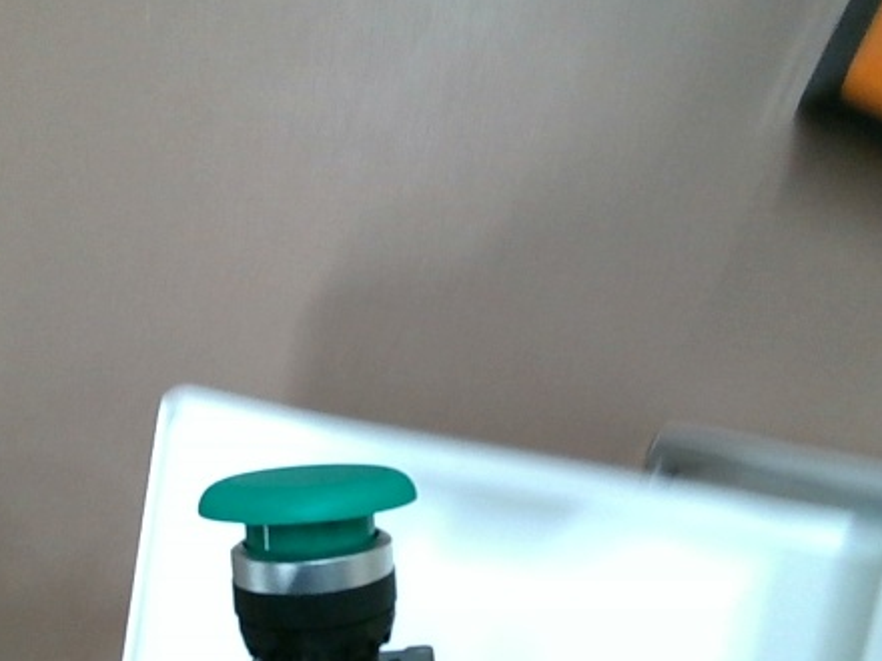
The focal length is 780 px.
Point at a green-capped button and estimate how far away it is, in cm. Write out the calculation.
Position in the image: (309, 511)
Endpoints: (230, 520), (410, 502)
Apparent size = sqrt((410 - 230)**2 + (520 - 502)**2) = 181 px
True size ~ 3.1 cm
Depth = focal length * true size / apparent size = 780 * 3.1 / 181 = 13.4 cm
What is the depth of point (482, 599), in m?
0.301
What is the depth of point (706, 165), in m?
0.304
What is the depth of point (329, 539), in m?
0.133
